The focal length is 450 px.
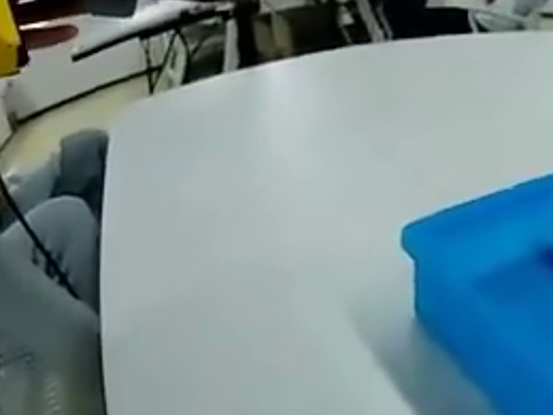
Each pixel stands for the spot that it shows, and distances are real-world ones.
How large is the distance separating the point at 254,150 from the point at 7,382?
297mm

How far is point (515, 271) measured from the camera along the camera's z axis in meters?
0.23

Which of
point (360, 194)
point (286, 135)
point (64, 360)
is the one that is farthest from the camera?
point (286, 135)

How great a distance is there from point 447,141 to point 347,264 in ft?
0.62

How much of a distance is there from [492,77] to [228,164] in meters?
0.37

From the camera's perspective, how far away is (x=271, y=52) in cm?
280.6

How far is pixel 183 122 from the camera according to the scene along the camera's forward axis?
0.53 m

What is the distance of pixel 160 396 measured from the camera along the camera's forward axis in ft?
0.67

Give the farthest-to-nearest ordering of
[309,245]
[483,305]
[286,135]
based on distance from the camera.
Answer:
[286,135], [309,245], [483,305]

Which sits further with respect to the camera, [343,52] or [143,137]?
[343,52]

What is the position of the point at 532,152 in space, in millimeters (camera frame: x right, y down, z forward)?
(221, -54, 347)

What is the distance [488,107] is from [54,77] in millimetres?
4333

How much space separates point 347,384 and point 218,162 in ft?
0.88

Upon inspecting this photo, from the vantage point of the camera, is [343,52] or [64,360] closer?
[64,360]

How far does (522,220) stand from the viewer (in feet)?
0.71

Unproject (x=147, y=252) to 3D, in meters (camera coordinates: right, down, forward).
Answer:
(-0.092, 0.029, 0.312)

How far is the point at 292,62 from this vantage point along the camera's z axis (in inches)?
27.09

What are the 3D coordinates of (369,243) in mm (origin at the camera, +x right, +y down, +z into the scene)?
(57, 22, 276)

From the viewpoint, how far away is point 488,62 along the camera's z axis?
59.0 cm

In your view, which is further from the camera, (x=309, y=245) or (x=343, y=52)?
(x=343, y=52)

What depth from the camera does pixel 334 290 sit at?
24.7cm

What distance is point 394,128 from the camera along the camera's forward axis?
416 millimetres

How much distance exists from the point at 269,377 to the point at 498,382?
106 mm
